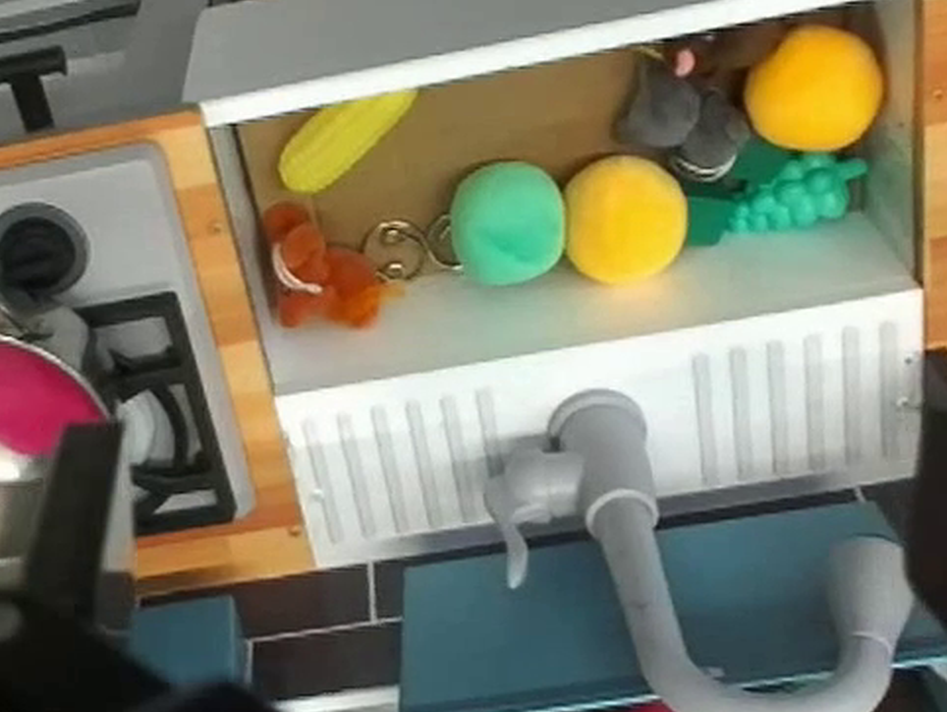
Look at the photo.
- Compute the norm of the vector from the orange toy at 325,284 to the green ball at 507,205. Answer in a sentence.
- The orange toy at 325,284 and the green ball at 507,205 sit about 10.7 centimetres from each other.
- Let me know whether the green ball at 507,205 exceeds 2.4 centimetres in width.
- Yep.
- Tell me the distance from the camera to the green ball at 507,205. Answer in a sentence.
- Relative to the camera, the green ball at 507,205 sits at a depth of 77.6 centimetres.
